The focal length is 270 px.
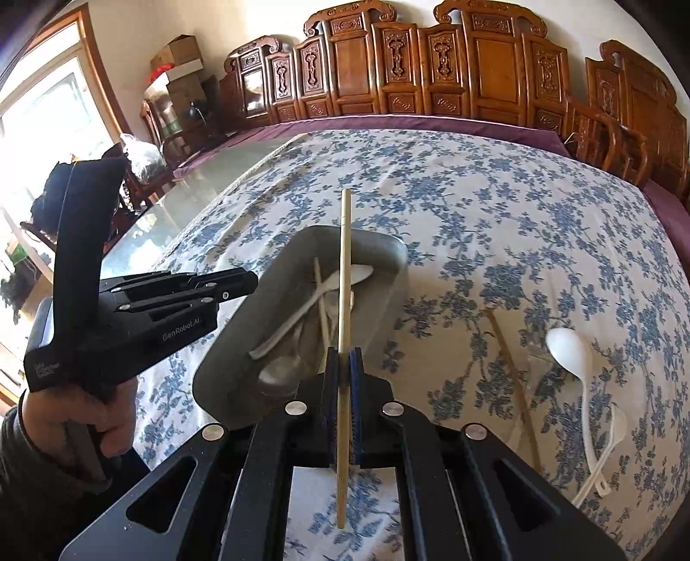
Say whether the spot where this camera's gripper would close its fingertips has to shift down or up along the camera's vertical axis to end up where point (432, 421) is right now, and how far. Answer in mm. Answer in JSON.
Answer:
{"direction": "down", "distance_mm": 65}

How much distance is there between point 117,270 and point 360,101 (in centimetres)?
127.8

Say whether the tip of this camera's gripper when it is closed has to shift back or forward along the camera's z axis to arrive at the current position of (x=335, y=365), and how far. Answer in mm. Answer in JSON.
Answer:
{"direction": "back", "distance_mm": 21}

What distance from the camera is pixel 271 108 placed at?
1.339 meters

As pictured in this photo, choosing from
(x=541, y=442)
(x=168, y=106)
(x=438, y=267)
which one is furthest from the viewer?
(x=168, y=106)

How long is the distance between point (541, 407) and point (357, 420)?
0.189 meters

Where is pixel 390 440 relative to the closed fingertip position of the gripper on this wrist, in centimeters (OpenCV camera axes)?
(1.3, 0.8, -6.0)

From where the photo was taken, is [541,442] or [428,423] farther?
[541,442]

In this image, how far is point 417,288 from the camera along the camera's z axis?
0.866 feet

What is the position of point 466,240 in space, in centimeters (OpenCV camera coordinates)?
(14.9, -6.1, 29.2)

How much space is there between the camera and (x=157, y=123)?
122.9 centimetres

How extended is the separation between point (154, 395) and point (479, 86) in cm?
141.4

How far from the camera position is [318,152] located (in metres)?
0.557

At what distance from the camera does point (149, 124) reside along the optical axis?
125.0cm

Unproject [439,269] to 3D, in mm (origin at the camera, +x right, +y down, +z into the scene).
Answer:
(103, -24, 274)

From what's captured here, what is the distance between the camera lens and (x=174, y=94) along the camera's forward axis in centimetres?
116.4

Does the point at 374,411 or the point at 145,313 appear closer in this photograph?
the point at 374,411

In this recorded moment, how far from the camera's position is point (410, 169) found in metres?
0.424

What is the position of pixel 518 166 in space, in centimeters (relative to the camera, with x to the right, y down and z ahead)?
(33.4, -23.8, 38.5)

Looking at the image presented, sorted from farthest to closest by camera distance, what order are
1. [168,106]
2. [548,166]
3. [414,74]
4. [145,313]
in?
[168,106], [414,74], [548,166], [145,313]

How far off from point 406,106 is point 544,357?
4.135ft

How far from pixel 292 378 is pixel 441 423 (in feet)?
0.433

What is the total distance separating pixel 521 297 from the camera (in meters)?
0.229

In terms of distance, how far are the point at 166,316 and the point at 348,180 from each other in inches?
15.44

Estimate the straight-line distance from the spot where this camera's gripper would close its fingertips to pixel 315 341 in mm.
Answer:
124

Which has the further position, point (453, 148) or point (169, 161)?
point (169, 161)

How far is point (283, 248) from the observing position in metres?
0.261
